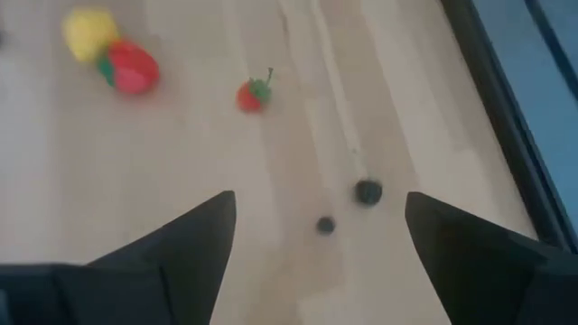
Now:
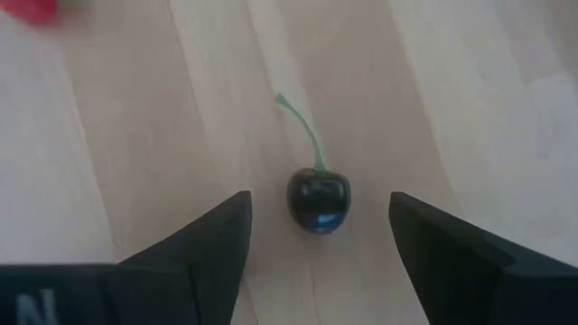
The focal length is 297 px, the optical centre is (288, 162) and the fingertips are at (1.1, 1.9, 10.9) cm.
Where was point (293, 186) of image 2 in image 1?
[357, 188]
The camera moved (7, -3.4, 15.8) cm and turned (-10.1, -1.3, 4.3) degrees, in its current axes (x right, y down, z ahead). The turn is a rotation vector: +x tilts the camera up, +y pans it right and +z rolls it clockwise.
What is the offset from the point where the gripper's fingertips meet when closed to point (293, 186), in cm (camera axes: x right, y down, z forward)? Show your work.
In image 1: (357, 188)
Lens distortion: small
With the camera's turn undone = (357, 188) rotated by (10.1, 1.3, -4.3) degrees = (364, 130)
Disparity in x = 364 - 293 = 71 px
Pixels from centre = 364 - 288 = 76 px
Depth = (focal length · move right - pixels from centre · move ahead) / disparity = (297 · 7 - 76 · 15.8) / 71 = (2079 - 1200.8) / 71 = 878.2 / 71 = 12.4 cm
Right of the camera = (x - centre x) · depth / focal length = (293 - 288) · 12.4 / 297 = 0.2 cm
Down from the camera = (y - centre y) · depth / focal length = (186 - 162) · 12.4 / 297 = 1.0 cm
Offset = (right, down, depth) - fingertips = (0.2, 1.0, 12.4) - (1.1, 1.9, 10.9) = (-0.9, -0.9, 1.5) cm
Would the fingertips close on that exact spot? no
